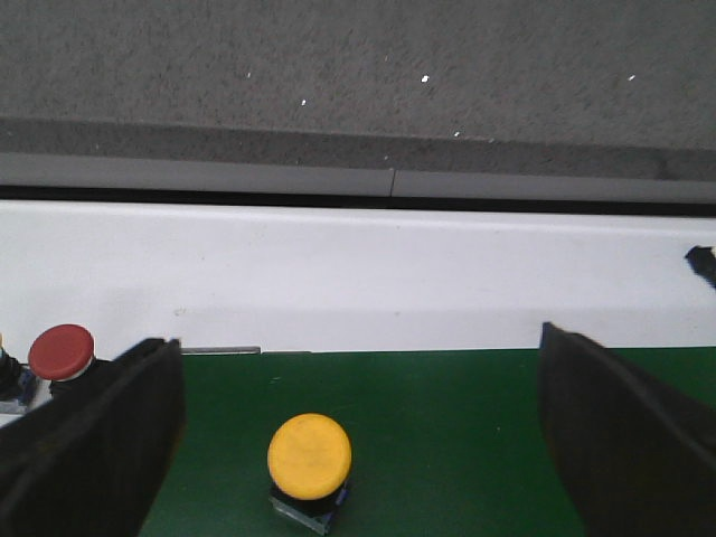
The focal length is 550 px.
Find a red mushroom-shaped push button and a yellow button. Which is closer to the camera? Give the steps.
Red mushroom-shaped push button: pixel (63, 351), depth ≈ 34.2 cm
Yellow button: pixel (309, 450), depth ≈ 25.8 cm
Compare the depths: 25.8 < 34.2
Closer: yellow button
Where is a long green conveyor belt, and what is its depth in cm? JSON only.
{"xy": [451, 461], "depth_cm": 32.5}
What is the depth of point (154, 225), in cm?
50.6
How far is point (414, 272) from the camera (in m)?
0.49
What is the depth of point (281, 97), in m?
0.48
